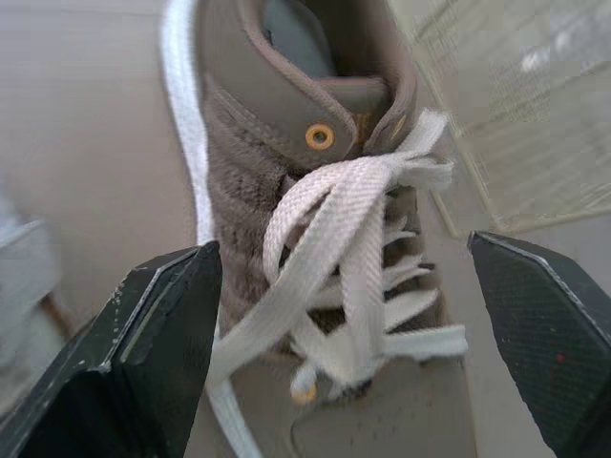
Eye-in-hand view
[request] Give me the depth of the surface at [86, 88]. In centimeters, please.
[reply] 15.2
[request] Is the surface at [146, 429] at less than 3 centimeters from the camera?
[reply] No
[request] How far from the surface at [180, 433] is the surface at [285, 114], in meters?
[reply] 0.078
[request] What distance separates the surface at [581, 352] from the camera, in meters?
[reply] 0.059
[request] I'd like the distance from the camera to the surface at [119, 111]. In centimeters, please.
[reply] 15.6
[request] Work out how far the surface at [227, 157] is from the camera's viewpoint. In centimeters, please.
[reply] 12.5
